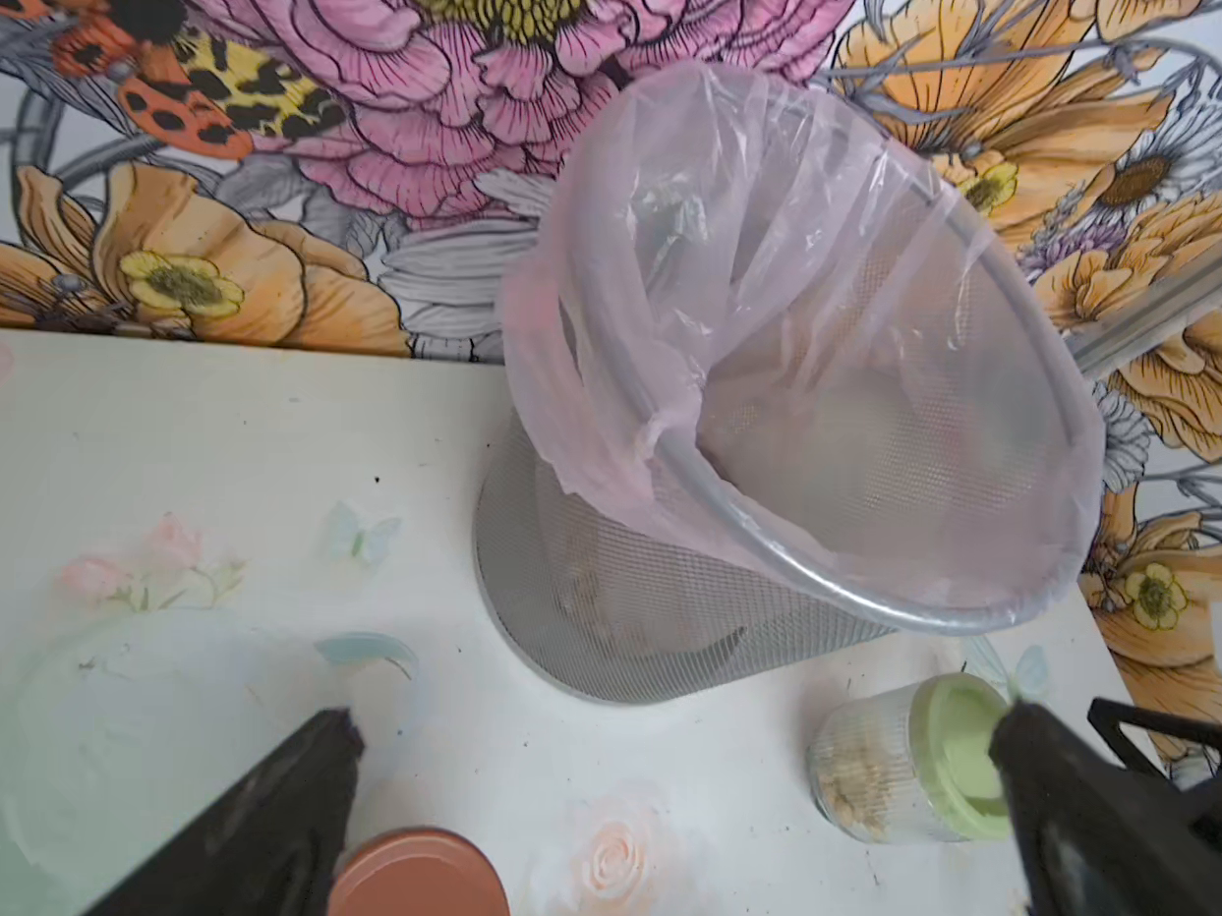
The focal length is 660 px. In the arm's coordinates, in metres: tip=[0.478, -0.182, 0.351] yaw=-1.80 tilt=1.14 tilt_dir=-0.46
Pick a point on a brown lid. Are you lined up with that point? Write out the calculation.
Brown lid: pixel (416, 902)
Spot straight below the gripper: (424, 832)
Gap right in the image ≈ 0.001 m
Gap up in the image ≈ -0.021 m
Image right, in the arm's axes = (cos(yaw), sin(yaw)) = (cos(-1.80), sin(-1.80)) = (-0.227, -0.974)
Image up, in the arm's axes = (-sin(yaw), cos(yaw)) = (0.974, -0.227)
Move = gap right × image right + gap up × image up = 0.001 × (-0.227, -0.974) + (-0.021) × (0.974, -0.227) = (-0.021, 0.004) m
Target = tip + move = (0.478, -0.182) + (-0.021, 0.004) = (0.457, -0.178) m
Distance to move = √((-0.021)² + 0.004²) = 0.021 m
Lined up (within 0.02 m)? 0.021 ≥ 0.02, so no
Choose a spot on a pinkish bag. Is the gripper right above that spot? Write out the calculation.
Pinkish bag: pixel (802, 390)
Spot straight below the gripper: (424, 832)
Gap right in the image ≈ 0.192 m
Gap up in the image ≈ 0.240 m
Image right, in the arm's axes = (cos(yaw), sin(yaw)) = (cos(-1.80), sin(-1.80)) = (-0.227, -0.974)
Image up, in the arm's axes = (-sin(yaw), cos(yaw)) = (0.974, -0.227)
Move = gap right × image right + gap up × image up = 0.192 × (-0.227, -0.974) + 0.240 × (0.974, -0.227) = (0.190, -0.241) m
Target = tip + move = (0.478, -0.182) + (0.190, -0.241) = (0.668, -0.423) m
Distance to move = √(0.190² + (-0.241)²) = 0.307 m
Lined up (within 0.02 m)? 0.307 ≥ 0.02, so no
